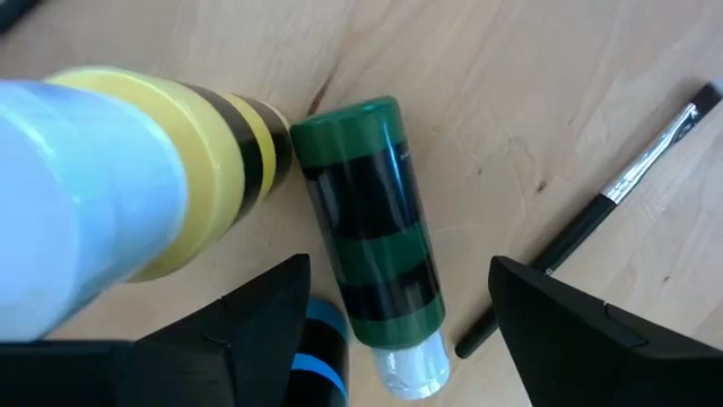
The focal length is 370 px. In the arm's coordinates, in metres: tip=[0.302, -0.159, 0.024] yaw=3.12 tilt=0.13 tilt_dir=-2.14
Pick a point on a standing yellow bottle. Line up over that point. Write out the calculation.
Standing yellow bottle: at (134, 192)
Spot straight below the gripper: (398, 271)
Gap right in the image: about -0.040 m
Gap up in the image: about 0.036 m
Image right, in the arm's axes = (cos(yaw), sin(yaw)) = (cos(3.12), sin(3.12)) = (-1.000, 0.022)
Image up, in the arm's axes = (-sin(yaw), cos(yaw)) = (-0.022, -1.000)
Move = gap right * image right + gap up * image up = -0.040 * (-1.000, 0.022) + 0.036 * (-0.022, -1.000) = (0.039, -0.037) m
New position = tip + move = (0.302, -0.159) + (0.039, -0.037) = (0.341, -0.196) m
Length of the move = sqrt(0.039^2 + (-0.037)^2) = 0.054 m
Lined up already (within 0.02 m)? 0.054 >= 0.02, so no
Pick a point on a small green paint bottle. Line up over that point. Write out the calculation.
Small green paint bottle: at (367, 226)
Spot straight below the gripper: (398, 271)
Gap right in the image: about -0.009 m
Gap up in the image: about 0.014 m
Image right, in the arm's axes = (cos(yaw), sin(yaw)) = (cos(3.12), sin(3.12)) = (-1.000, 0.022)
Image up, in the arm's axes = (-sin(yaw), cos(yaw)) = (-0.022, -1.000)
Move = gap right * image right + gap up * image up = -0.009 * (-1.000, 0.022) + 0.014 * (-0.022, -1.000) = (0.009, -0.014) m
New position = tip + move = (0.302, -0.159) + (0.009, -0.014) = (0.311, -0.173) m
Length of the move = sqrt(0.009^2 + (-0.014)^2) = 0.017 m
Lined up already (within 0.02 m)? 0.017 < 0.02, so yes
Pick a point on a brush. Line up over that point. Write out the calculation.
Brush: at (588, 226)
Spot straight below the gripper: (398, 271)
Gap right in the image: about 0.075 m
Gap up in the image: about 0.005 m
Image right, in the arm's axes = (cos(yaw), sin(yaw)) = (cos(3.12), sin(3.12)) = (-1.000, 0.022)
Image up, in the arm's axes = (-sin(yaw), cos(yaw)) = (-0.022, -1.000)
Move = gap right * image right + gap up * image up = 0.075 * (-1.000, 0.022) + 0.005 * (-0.022, -1.000) = (-0.075, -0.003) m
New position = tip + move = (0.302, -0.159) + (-0.075, -0.003) = (0.227, -0.162) m
Length of the move = sqrt((-0.075)^2 + (-0.003)^2) = 0.075 m
Lined up already (within 0.02 m)? 0.075 >= 0.02, so no
